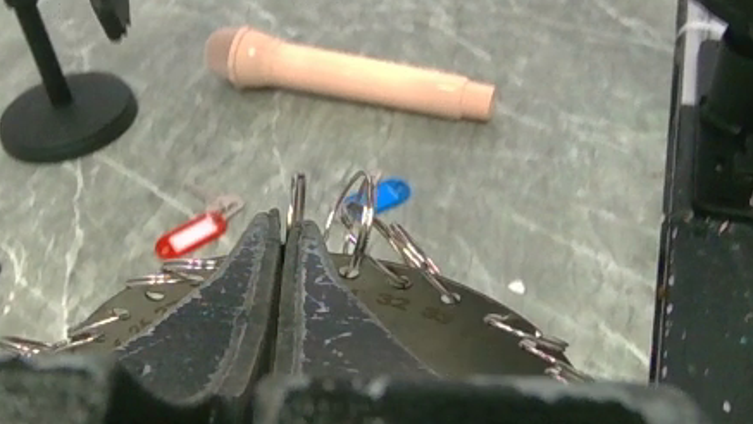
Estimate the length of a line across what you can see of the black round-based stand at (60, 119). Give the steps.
Actual size ≈ 10.8 cm
Edges: (0, 140), (133, 96)
Size in pixels = √((133 - 0)² + (140 - 96)²) = 140 px
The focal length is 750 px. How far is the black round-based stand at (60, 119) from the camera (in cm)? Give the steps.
Depth = focal length · actual size / size in pixels = 750 · 10.8 / 140 = 57.9 cm
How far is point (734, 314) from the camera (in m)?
0.388
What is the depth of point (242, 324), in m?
0.091
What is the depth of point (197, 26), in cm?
71.8
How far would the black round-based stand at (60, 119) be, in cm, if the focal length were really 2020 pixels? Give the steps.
Depth = focal length · actual size / size in pixels = 2020 · 10.8 / 140 = 155.8 cm
